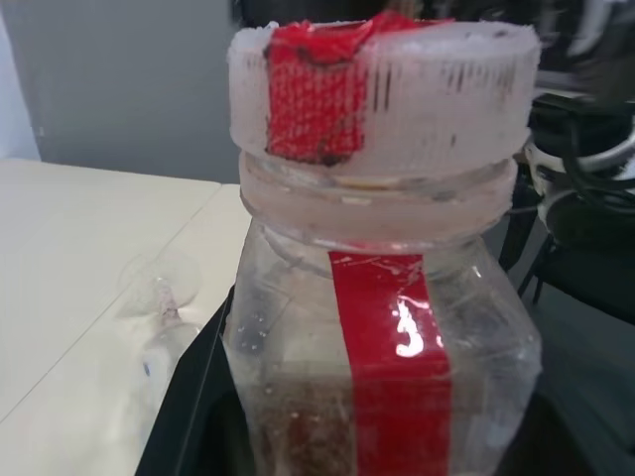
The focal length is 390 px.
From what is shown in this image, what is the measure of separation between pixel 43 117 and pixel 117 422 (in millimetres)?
672

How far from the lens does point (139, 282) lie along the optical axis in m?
0.38

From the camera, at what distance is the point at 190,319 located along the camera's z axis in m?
0.34

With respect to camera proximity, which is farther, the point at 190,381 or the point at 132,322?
the point at 132,322

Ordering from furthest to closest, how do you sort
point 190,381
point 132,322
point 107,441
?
point 132,322
point 107,441
point 190,381

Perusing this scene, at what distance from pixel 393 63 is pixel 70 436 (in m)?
0.30

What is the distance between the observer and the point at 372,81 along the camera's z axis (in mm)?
68

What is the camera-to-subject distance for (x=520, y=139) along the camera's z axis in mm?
72

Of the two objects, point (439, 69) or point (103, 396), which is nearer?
point (439, 69)

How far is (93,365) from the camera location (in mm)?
299

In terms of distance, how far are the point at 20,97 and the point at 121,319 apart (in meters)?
0.60

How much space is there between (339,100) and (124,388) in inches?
11.56

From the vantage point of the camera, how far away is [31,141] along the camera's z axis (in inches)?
28.36

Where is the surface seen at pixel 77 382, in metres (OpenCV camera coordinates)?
(-0.181, 0.108, 0.286)

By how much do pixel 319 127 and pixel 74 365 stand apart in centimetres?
32.0

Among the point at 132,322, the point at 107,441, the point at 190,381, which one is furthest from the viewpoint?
the point at 132,322

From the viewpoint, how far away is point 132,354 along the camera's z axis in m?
0.31

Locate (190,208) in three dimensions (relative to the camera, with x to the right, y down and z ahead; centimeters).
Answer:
(-17.9, -4.2, 54.0)

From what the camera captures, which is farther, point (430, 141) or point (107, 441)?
point (107, 441)

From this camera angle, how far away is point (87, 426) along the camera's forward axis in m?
0.26

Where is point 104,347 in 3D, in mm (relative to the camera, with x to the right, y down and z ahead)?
(-176, 90, 314)

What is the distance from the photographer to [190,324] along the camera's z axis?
335 millimetres
